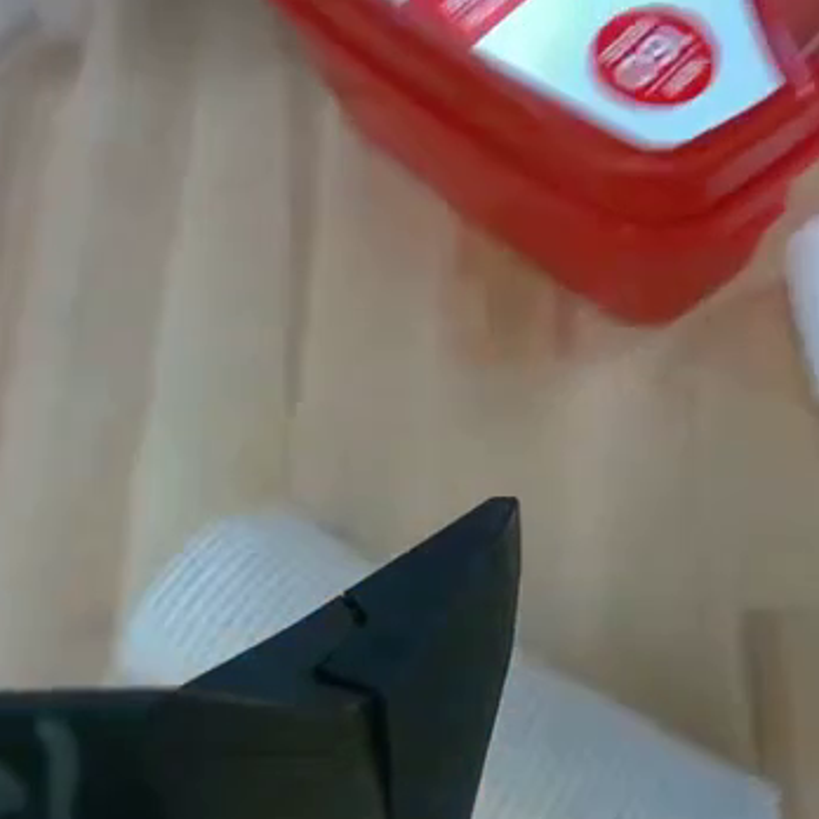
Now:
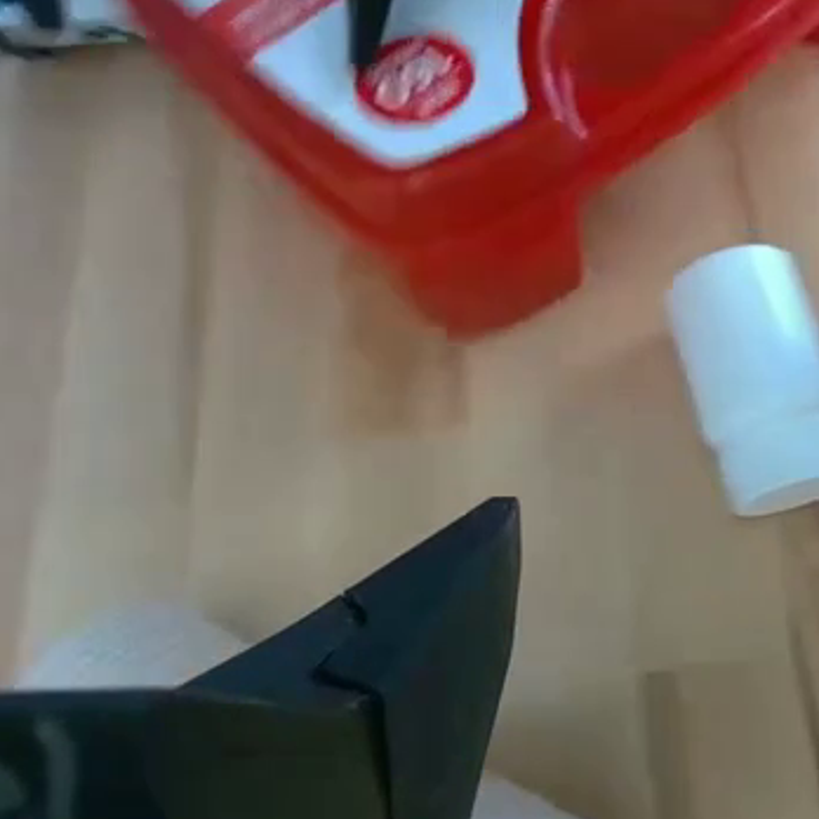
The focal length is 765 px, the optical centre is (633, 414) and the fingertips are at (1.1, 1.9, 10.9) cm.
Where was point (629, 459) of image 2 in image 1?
[736, 405]
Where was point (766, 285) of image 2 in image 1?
out of view
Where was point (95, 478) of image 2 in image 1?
[201, 383]
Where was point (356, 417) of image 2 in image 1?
[465, 347]
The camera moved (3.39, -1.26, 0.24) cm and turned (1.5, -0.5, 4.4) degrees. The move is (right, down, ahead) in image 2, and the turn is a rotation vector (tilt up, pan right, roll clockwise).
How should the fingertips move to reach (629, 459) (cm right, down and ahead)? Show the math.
Same point in image 1: (736, 405)
Lens distortion: small
Corrected for the turn = (736, 405) rotated by (-1.5, 0.5, -4.4) degrees = (743, 417)
Disparity in x = 743 - 629 = 114 px
Pixels from centre = 743 - 633 = 110 px
Depth = (focal length * move right - pixels from centre * move ahead) / disparity = (765 * 3.39 - 110 * 0.24) / 114 = (2593.35 - 26.4) / 114 = 2566.95 / 114 = 22.5 cm
Right of the camera = (x - centre x) * depth / focal length = (629 - 633) * 22.5 / 765 = -0.1 cm
Down from the camera = (y - centre y) * depth / focal length = (459 - 414) * 22.5 / 765 = 1.3 cm
Offset = (right, down, depth) - fingertips = (-0.1, 1.3, 22.5) - (1.1, 1.9, 10.9) = (-1.2, -0.6, 11.6) cm
Between the fingers? no
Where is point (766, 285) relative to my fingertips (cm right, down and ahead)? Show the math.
Same point in image 1: out of view, so can't triangulate
Depth ≈ 21.3 cm
Right of the camera = (x - centre x) * depth / focal length = (766 - 633) * 21.3 / 765 = 3.7 cm
Down from the camera = (y - centre y) * depth / focal length = (285 - 414) * 21.3 / 765 = -3.6 cm
Offset = (right, down, depth) - fingertips = (3.7, -3.6, 21.3) - (1.1, 1.9, 10.9) = (2.6, -5.5, 10.4) cm
Between the fingers? no
